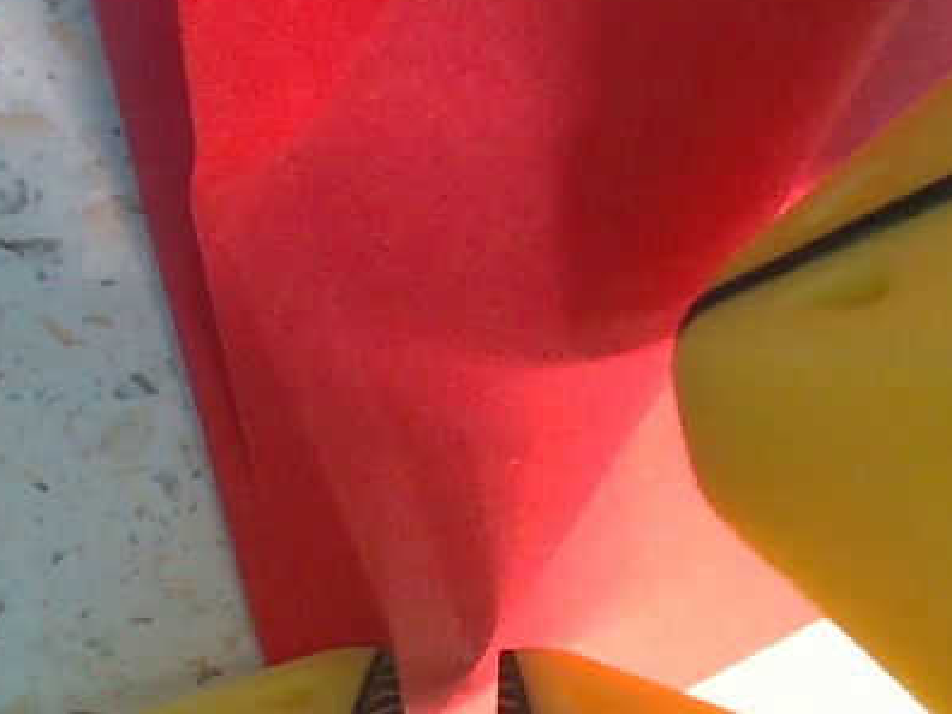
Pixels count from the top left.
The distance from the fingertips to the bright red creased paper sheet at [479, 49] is 0.061 m.
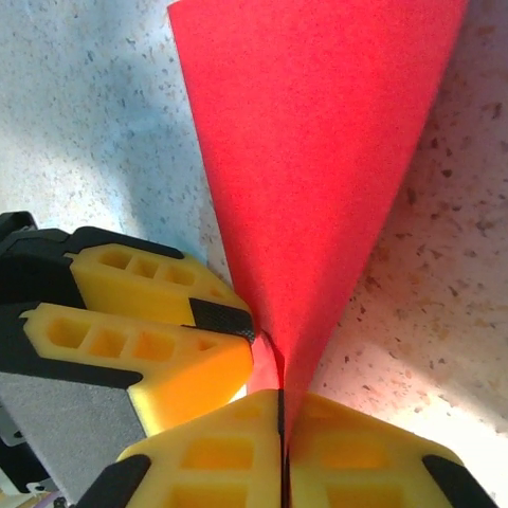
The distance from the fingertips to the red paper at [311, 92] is 0.070 m.
